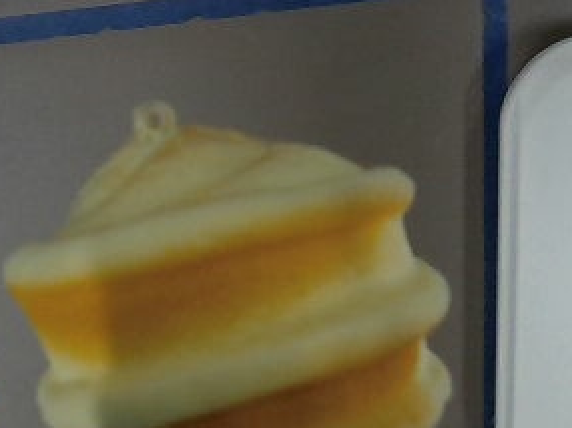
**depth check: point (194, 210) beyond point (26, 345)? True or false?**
False.

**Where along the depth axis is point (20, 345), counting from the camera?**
About 399 millimetres.

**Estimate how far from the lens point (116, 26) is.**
About 355 millimetres.

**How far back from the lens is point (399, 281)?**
About 129 millimetres.

